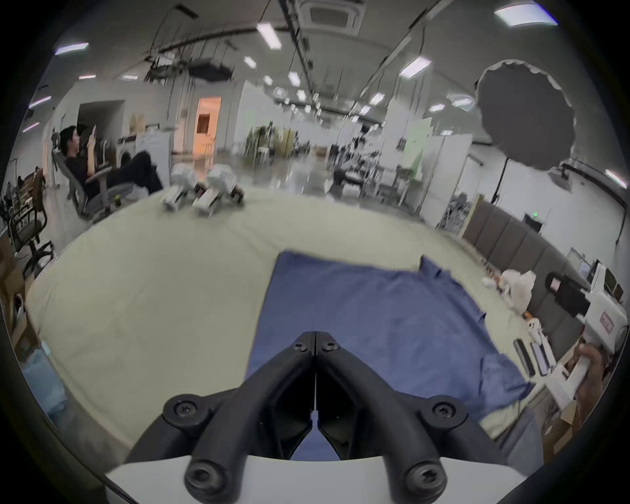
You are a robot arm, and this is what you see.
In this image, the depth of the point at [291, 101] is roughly 5404mm.
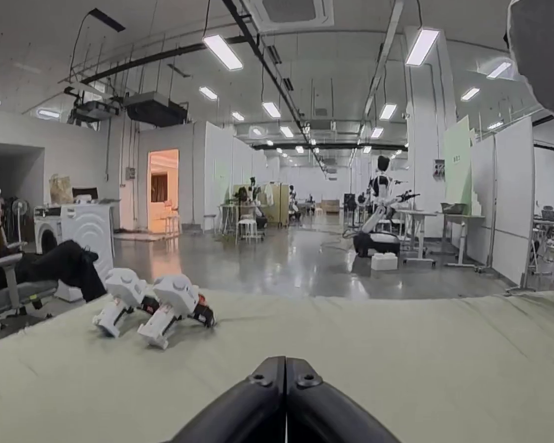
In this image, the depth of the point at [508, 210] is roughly 2437mm.
